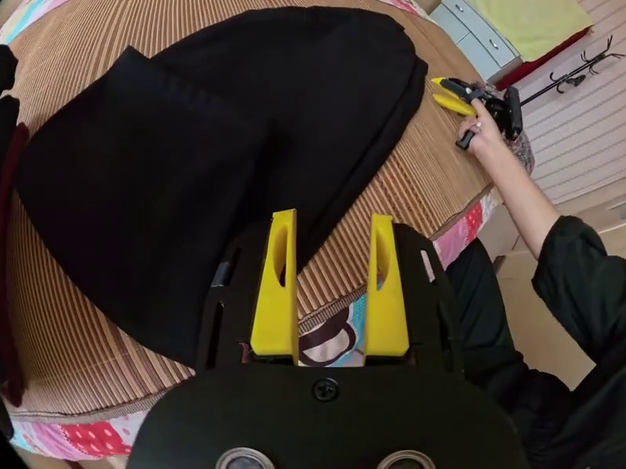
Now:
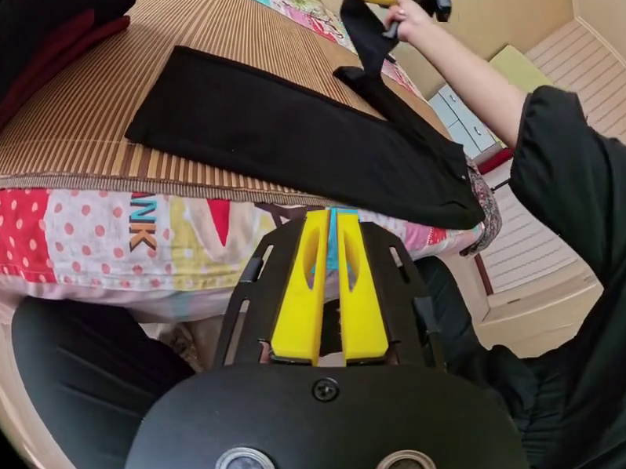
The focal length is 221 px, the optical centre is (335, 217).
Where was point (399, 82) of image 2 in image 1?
[398, 6]
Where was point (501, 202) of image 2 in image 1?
[526, 120]
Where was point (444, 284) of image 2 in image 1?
[480, 275]
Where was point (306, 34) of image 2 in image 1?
out of view
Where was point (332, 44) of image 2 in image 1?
out of view
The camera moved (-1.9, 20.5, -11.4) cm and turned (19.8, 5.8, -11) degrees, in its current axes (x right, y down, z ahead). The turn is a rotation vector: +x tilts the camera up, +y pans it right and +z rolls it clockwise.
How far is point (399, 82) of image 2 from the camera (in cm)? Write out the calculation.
Same point in image 1: (398, 6)
Lens distortion: too large to triangulate
Estimated depth ≈ 128.0 cm
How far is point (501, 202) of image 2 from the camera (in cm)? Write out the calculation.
Same point in image 1: (526, 120)
Lens distortion: too large to triangulate
Estimated depth ≈ 245.8 cm
